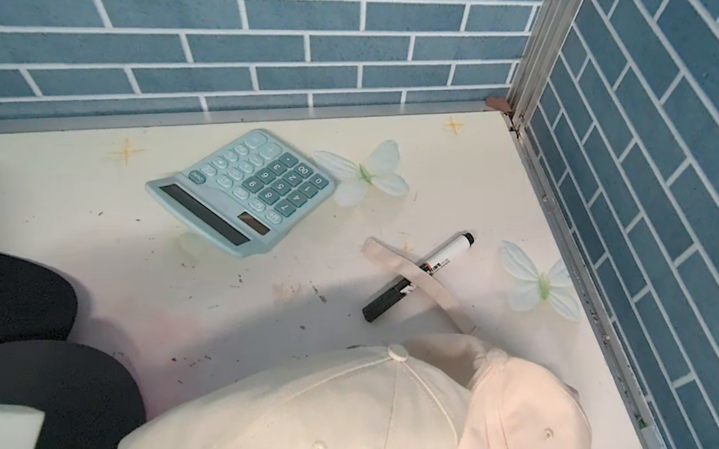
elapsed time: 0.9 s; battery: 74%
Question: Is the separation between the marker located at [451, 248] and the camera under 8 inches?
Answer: no

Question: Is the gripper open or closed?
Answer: I can't tell, because only some dark rounded shapes show at the left edge and they don't make the gripper's state clear.

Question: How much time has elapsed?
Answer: 0.9 s

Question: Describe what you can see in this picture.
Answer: A light blue calculator, a black and white marker and a pale cap sit on a white surface with butterfly designs, beside blue brick-patterned walls, with dark rounded shapes at the left edge.

